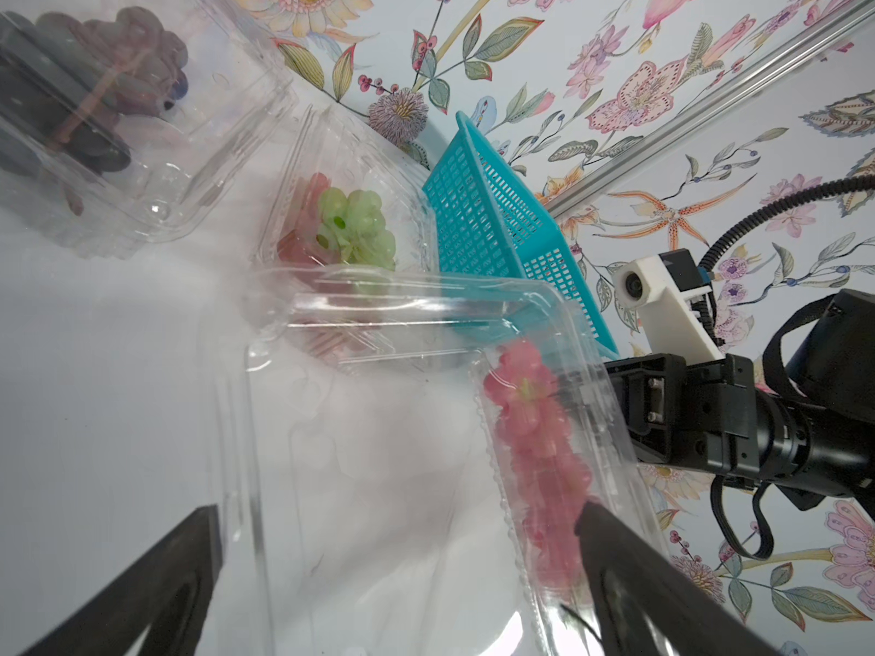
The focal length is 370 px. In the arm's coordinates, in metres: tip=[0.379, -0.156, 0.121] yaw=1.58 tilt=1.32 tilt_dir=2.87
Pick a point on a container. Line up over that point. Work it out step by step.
Container: pixel (433, 449)
Going straight down, the gripper lands at: (208, 579)
Offset right in the picture ≈ 0.152 m
Offset up in the picture ≈ 0.099 m
Picture right, in the arm's axes = (cos(yaw), sin(yaw)) = (cos(1.58), sin(1.58)) = (-0.009, 1.000)
Picture up, in the arm's axes = (-sin(yaw), cos(yaw)) = (-1.000, -0.009)
Move = offset right × picture right + offset up × picture up = 0.152 × (-0.009, 1.000) + 0.099 × (-1.000, -0.009) = (-0.100, 0.151) m
Target = tip + move = (0.379, -0.156) + (-0.100, 0.151) = (0.279, -0.005) m
Length of the move = √((-0.100)² + 0.151²) = 0.181 m
Lined up to begin with (within 0.02 m)? 0.181 ≥ 0.02, so no
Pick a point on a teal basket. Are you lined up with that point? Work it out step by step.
Teal basket: pixel (500, 235)
Going straight down, the gripper lands at: (208, 579)
Offset right in the picture ≈ 0.145 m
Offset up in the picture ≈ 0.265 m
Picture right, in the arm's axes = (cos(yaw), sin(yaw)) = (cos(1.58), sin(1.58)) = (-0.009, 1.000)
Picture up, in the arm's axes = (-sin(yaw), cos(yaw)) = (-1.000, -0.009)
Move = offset right × picture right + offset up × picture up = 0.145 × (-0.009, 1.000) + 0.265 × (-1.000, -0.009) = (-0.266, 0.143) m
Target = tip + move = (0.379, -0.156) + (-0.266, 0.143) = (0.113, -0.013) m
Length of the move = √((-0.266)² + 0.143²) = 0.302 m
Lined up (within 0.02 m)? 0.302 ≥ 0.02, so no
